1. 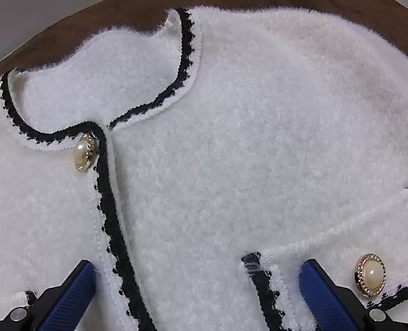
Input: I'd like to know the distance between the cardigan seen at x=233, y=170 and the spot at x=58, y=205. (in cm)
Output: approximately 9.1 cm
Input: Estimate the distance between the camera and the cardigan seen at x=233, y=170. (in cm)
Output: approximately 11.8 cm
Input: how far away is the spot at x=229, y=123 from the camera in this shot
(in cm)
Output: approximately 12.4 cm
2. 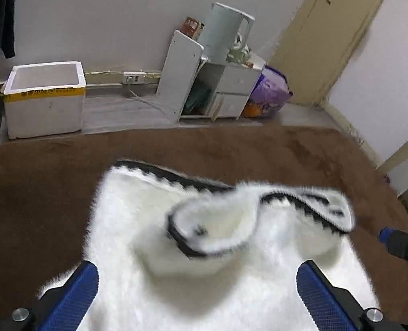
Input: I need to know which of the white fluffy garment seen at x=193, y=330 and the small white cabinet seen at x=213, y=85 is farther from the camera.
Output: the small white cabinet
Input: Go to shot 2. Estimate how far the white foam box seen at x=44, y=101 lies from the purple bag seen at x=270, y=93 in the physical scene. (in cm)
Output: approximately 115.1 cm
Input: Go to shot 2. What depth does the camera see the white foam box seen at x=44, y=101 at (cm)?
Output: approximately 72.2 cm
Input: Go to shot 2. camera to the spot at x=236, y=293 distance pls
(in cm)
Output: approximately 18.4 cm
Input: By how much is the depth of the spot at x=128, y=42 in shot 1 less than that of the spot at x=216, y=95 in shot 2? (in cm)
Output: 100.6 cm
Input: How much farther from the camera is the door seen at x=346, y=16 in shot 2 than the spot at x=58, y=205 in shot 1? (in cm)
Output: 132.0 cm
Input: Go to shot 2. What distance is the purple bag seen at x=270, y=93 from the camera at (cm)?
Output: approximately 135.6 cm
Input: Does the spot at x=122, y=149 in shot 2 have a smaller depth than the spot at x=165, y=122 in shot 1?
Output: nope
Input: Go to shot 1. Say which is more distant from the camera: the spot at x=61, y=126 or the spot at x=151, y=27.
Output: the spot at x=151, y=27
